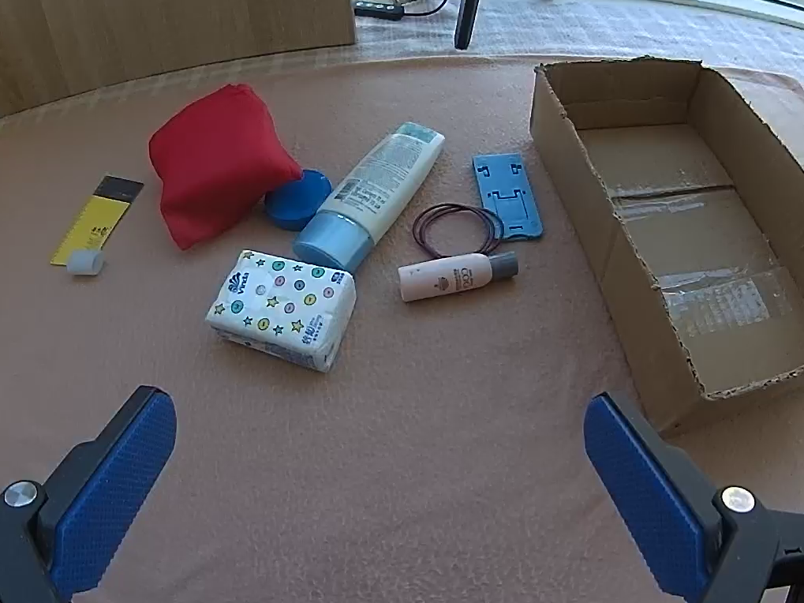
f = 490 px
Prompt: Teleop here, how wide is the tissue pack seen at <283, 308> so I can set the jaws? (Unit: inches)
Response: 2.2 in

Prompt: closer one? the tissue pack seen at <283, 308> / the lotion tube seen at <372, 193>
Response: The tissue pack

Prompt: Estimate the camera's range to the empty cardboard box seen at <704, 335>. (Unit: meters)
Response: 0.245 m

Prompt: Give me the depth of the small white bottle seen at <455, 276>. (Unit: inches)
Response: 11.0 in

